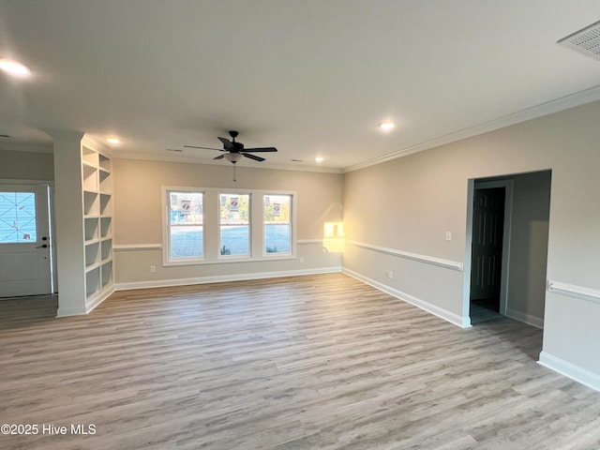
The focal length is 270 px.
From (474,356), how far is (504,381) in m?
0.44

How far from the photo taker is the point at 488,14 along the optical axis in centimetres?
152

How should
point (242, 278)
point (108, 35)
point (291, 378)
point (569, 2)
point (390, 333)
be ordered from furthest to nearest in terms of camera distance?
point (242, 278)
point (390, 333)
point (291, 378)
point (108, 35)
point (569, 2)

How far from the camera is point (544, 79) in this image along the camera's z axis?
2.26 meters

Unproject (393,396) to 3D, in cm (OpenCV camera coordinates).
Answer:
(80, 147, 234)

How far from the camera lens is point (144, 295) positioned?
16.6 ft

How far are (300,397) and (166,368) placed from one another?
4.61 ft

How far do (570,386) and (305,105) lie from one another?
12.1 ft

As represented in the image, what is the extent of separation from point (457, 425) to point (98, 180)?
5.86 meters

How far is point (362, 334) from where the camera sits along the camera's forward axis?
3518 mm

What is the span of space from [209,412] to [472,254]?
4839mm

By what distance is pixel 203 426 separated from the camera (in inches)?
79.0

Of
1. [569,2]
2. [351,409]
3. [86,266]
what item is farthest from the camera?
[86,266]

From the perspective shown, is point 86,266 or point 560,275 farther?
point 86,266

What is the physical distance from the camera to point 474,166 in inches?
142

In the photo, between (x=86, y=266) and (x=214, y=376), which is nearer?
(x=214, y=376)

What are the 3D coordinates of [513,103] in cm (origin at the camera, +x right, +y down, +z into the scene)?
(218, -124, 278)

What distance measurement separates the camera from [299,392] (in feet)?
7.79

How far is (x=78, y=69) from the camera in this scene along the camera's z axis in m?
2.16

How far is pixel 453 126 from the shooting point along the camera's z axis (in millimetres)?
3500

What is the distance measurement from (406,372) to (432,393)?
33cm

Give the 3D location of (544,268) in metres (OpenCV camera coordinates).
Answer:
(3.35, 0.60, 3.73)

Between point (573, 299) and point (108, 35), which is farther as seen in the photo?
point (573, 299)
